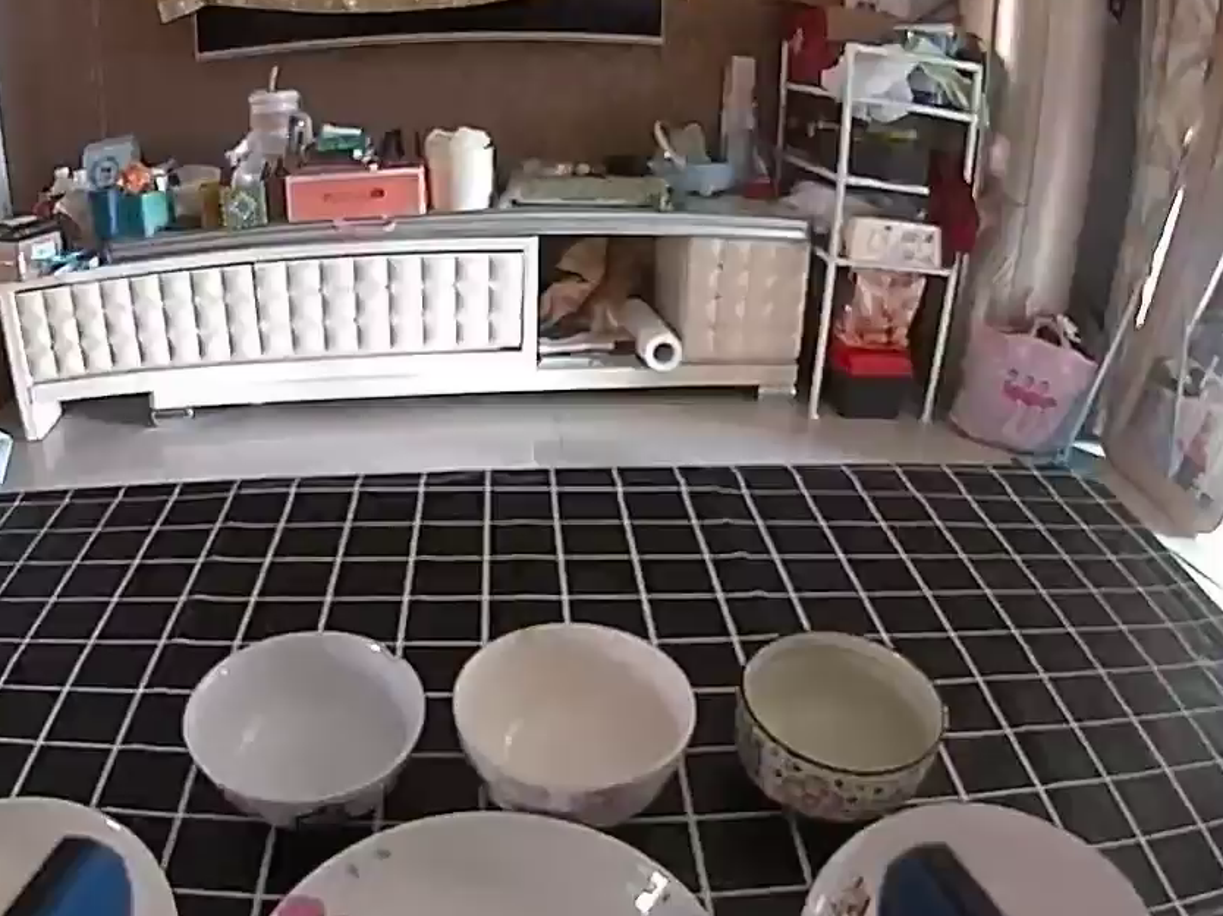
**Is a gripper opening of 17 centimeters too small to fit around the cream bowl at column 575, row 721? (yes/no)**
no

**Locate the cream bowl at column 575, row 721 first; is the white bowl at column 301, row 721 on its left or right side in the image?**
left

